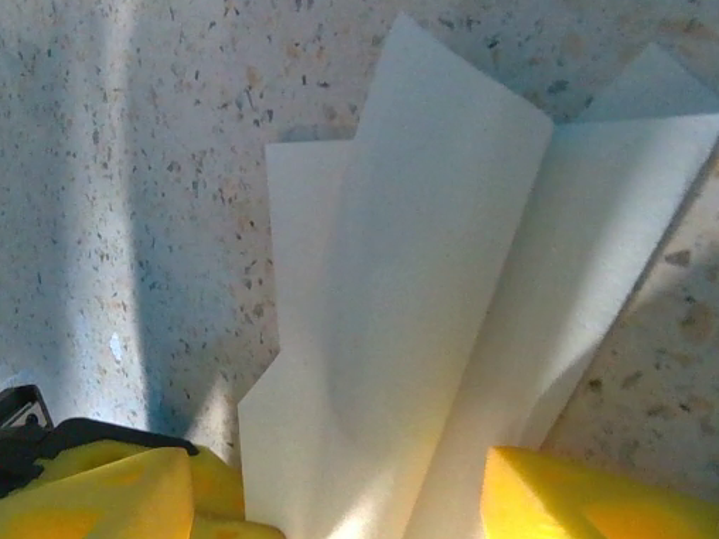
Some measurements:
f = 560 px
the surface at (x=51, y=511) / the folded paper near (x=440, y=335) distance (mm) = 64
distance camera to the surface at (x=228, y=103) (mm) = 125
depth of the folded paper near (x=440, y=335) (mm) = 97
